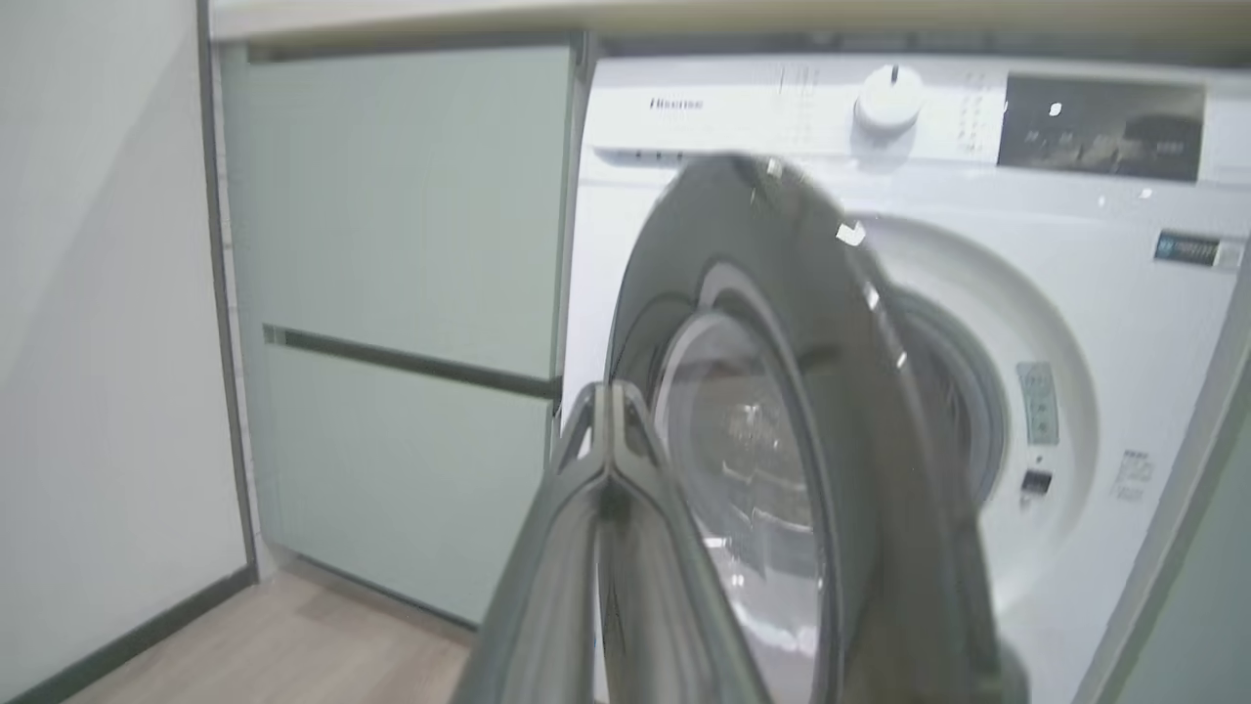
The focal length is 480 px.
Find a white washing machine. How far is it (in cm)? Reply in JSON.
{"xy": [1040, 179], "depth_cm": 40.0}
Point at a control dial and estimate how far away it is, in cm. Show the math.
Location: (892, 91)
Edges: (861, 88), (919, 110)
Size in the image = √((919 - 861)² + (110 - 88)²) = 62 px
Real size ≈ 5.7 cm
Depth = focal length × real size / size in the image = 480 × 5.7 / 62 = 44.1 cm
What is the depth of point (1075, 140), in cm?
38.9
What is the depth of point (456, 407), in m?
0.651
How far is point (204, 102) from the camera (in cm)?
68.5
